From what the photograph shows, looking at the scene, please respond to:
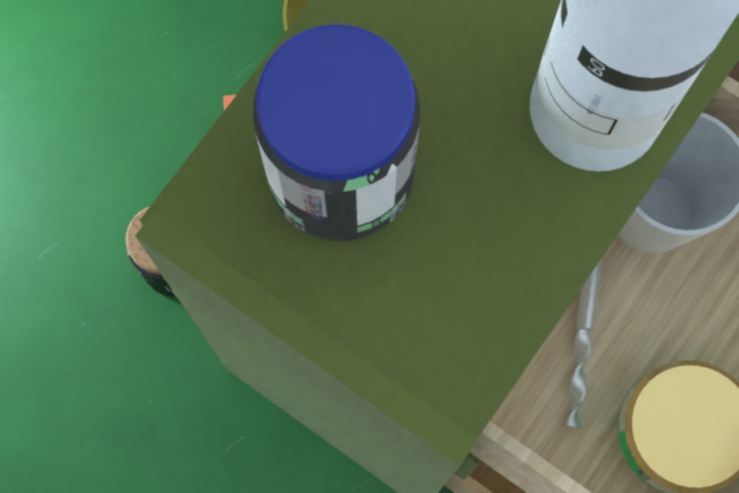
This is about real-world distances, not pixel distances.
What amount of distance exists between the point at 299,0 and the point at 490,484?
490 mm

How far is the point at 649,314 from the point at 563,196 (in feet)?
0.605

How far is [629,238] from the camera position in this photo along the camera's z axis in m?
0.913

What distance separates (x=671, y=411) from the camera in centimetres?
87.1

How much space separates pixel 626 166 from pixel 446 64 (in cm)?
11.7

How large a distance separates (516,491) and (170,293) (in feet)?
1.183

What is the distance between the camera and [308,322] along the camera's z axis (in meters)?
0.755

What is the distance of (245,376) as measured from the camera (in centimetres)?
119.0

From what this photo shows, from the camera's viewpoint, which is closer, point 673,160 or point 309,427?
point 673,160

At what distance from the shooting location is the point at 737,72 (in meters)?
2.116

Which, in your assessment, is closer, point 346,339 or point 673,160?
point 346,339

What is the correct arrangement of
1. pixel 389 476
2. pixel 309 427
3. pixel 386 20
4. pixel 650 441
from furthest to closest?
1. pixel 309 427
2. pixel 389 476
3. pixel 650 441
4. pixel 386 20

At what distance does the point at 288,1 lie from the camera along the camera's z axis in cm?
129.6

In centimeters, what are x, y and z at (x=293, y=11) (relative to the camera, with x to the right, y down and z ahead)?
(-7.2, -22.4, 131.4)

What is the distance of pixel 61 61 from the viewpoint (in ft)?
4.387

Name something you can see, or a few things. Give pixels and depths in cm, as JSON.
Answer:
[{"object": "cup", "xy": [689, 191], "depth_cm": 92.9}]

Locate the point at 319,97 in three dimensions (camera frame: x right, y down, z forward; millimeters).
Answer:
(-24, -71, 652)

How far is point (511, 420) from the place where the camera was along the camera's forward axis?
90.5cm
